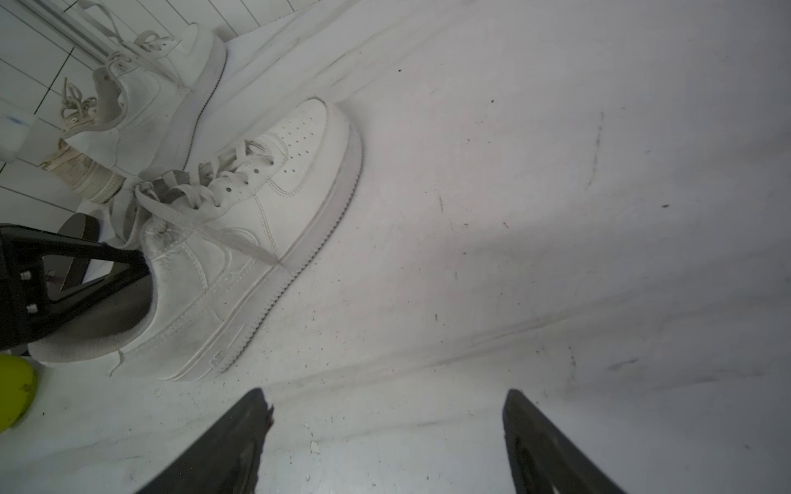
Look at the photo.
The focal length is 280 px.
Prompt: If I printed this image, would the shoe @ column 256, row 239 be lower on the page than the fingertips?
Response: No

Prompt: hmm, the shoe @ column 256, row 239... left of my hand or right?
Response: Left

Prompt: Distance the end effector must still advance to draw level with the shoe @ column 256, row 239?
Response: 0.146 meters

